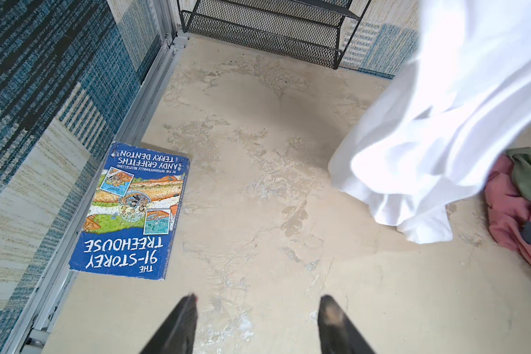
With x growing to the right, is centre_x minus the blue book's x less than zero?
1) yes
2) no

2

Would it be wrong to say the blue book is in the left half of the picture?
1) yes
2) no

2

